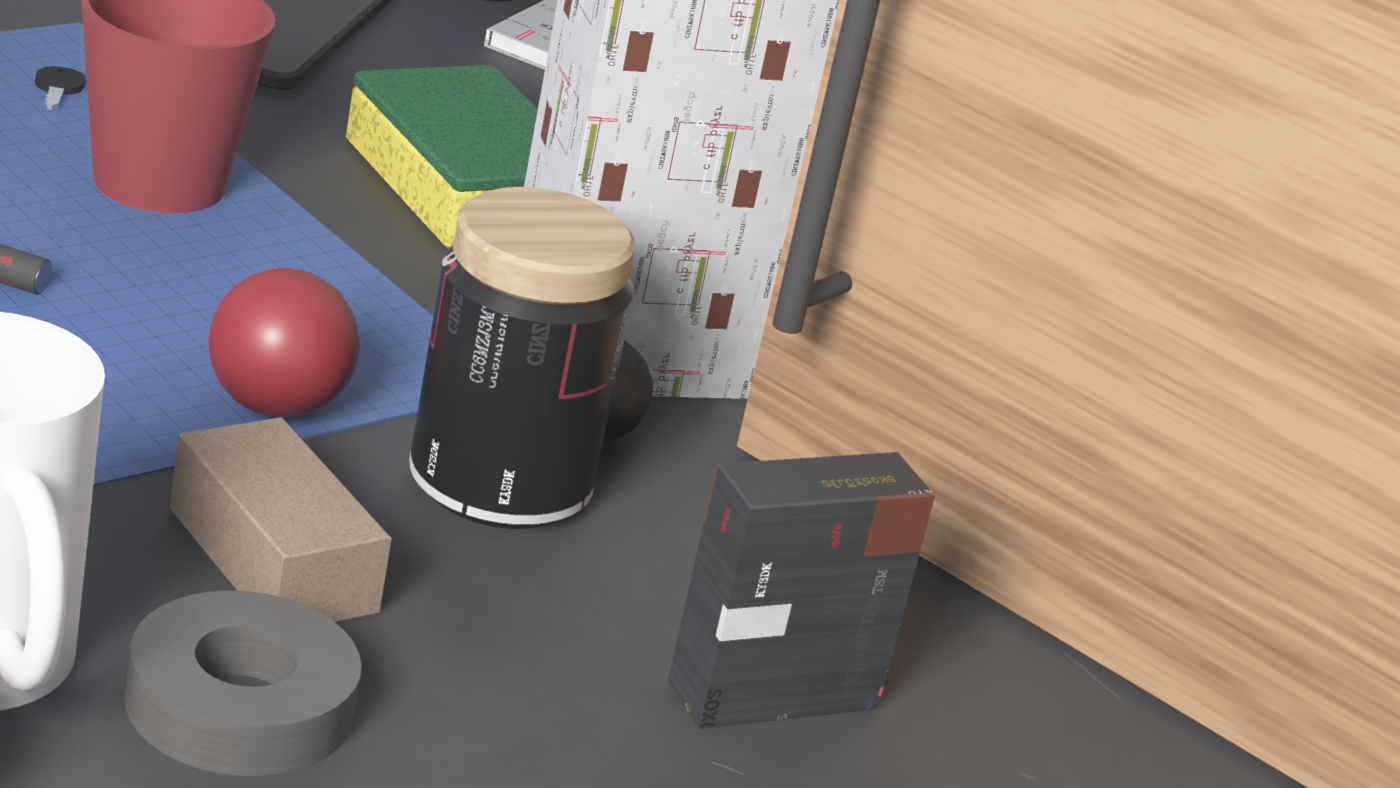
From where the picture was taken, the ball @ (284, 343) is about 1.021 meters away.
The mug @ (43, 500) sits 0.823 meters from the camera.
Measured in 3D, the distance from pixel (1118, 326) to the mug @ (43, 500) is 0.364 meters.
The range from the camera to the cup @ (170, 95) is 1.142 meters.
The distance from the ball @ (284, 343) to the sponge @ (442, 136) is 0.218 meters.
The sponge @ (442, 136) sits 1.216 meters from the camera.
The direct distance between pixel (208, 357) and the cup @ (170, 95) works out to 0.122 meters.
